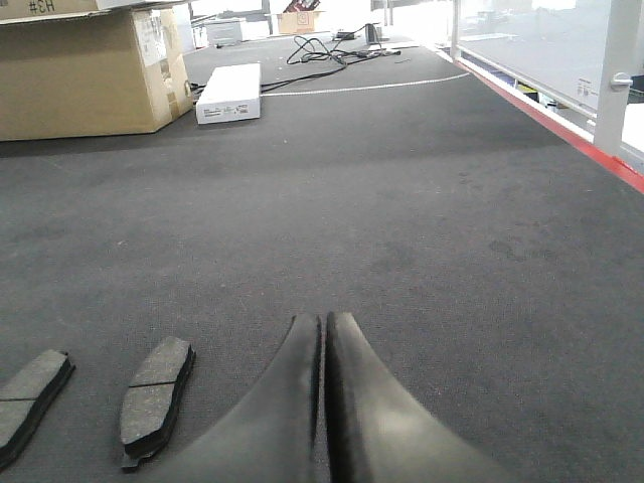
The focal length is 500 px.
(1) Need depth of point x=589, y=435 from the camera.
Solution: 30cm
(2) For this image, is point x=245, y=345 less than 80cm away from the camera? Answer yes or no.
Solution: Yes
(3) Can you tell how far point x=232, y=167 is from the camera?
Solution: 82cm
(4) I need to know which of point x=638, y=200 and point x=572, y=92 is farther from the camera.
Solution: Point x=572, y=92
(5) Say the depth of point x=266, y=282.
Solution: 49cm
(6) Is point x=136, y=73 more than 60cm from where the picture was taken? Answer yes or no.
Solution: Yes
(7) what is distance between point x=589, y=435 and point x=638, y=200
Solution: 38cm
